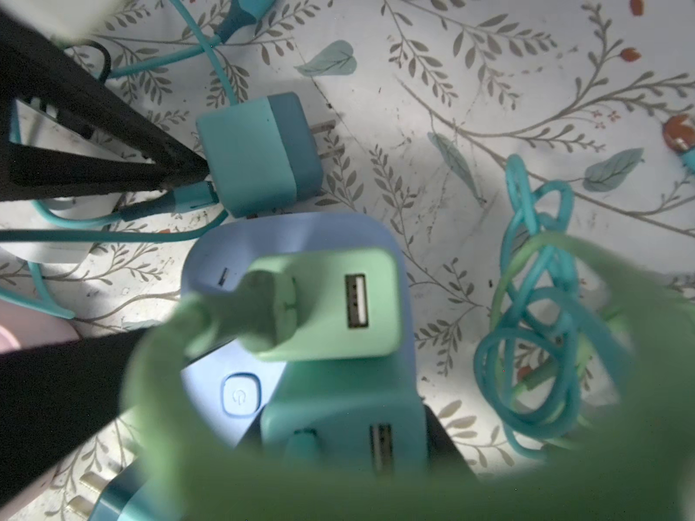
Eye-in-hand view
Seen from the camera, the spot at (68, 500) lies at a depth of 15.8cm.
Seen from the camera, the spot at (302, 147) lies at a depth of 12.4cm.
Seen from the camera, the spot at (569, 415) lies at a depth of 8.6cm.
Seen from the camera, the spot at (438, 341) lies at a depth of 14.5cm.
Seen from the camera, the spot at (379, 190) lies at a depth of 14.9cm.
Seen from the camera, the spot at (463, 178) lies at a depth of 14.6cm.
